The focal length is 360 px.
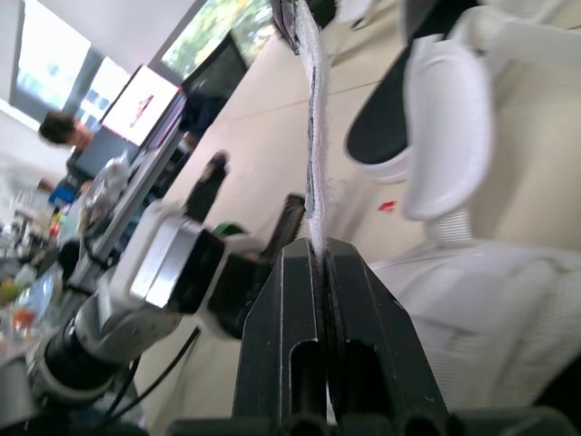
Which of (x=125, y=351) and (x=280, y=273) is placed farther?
(x=125, y=351)

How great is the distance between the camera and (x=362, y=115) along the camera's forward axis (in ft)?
0.921

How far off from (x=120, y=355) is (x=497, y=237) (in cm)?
25.6

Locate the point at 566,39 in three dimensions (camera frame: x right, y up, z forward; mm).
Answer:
(117, 79, 149)

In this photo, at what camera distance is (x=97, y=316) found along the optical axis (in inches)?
9.52

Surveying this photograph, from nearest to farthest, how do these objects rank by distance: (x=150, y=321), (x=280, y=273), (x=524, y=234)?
(x=280, y=273) → (x=524, y=234) → (x=150, y=321)

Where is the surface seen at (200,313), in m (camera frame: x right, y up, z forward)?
(-0.048, -0.048, 0.187)

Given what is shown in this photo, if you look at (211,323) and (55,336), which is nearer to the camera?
(211,323)

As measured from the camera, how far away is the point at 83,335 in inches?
9.74

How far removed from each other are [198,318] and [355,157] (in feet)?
0.516

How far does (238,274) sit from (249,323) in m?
0.124

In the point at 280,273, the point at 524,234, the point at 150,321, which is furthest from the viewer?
the point at 150,321

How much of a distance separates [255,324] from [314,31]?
67 millimetres

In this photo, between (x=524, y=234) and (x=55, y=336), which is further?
(x=55, y=336)

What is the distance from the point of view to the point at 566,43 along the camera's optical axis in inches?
5.91

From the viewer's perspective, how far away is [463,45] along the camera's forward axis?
173mm

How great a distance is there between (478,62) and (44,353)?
0.347 m

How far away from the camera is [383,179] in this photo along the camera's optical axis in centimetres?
24.9

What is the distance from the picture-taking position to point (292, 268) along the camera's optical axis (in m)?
0.077

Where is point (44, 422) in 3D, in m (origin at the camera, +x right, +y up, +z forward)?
(-0.191, -0.154, 0.272)

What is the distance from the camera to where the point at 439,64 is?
185mm

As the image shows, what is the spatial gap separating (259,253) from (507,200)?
0.132m

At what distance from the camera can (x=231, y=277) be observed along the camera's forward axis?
0.190m
